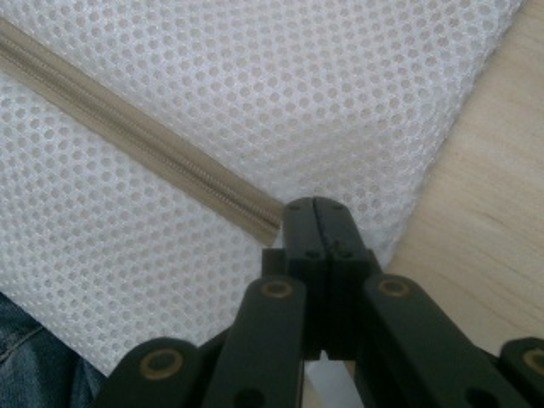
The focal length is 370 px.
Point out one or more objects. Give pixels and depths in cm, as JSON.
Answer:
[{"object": "zipper", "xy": [130, 128], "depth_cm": 12.6}]

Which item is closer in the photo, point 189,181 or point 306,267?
point 306,267

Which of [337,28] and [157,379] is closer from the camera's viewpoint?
[157,379]

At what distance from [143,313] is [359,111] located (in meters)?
0.08

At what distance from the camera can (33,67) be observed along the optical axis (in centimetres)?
13.2

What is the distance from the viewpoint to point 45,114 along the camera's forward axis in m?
0.13

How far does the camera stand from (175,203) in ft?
0.33

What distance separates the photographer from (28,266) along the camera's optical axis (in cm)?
11.2

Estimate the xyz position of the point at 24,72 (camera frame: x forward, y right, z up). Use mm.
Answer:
(132, -88, 47)

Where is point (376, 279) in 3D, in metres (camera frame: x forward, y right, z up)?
(0.066, 0.019, -0.013)

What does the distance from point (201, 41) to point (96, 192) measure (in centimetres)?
6.0

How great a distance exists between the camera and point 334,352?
7.2 centimetres

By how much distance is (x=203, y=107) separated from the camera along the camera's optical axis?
0.11m

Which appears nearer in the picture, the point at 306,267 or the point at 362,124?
the point at 306,267

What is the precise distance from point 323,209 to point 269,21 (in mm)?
71

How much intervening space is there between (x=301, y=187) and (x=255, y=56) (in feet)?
0.17

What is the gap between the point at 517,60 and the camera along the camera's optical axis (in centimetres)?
10.2

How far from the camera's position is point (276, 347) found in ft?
0.17
